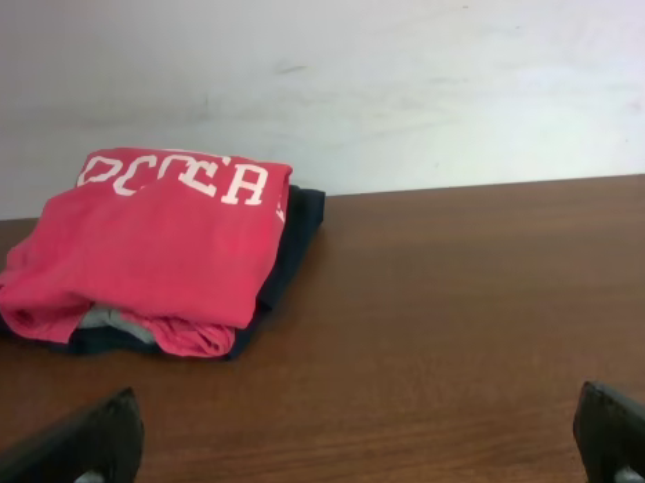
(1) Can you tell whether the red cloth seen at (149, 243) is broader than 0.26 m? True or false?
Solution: false
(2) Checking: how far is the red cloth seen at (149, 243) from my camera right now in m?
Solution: ~0.349 m
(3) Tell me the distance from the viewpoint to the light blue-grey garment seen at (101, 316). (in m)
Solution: ~0.341 m
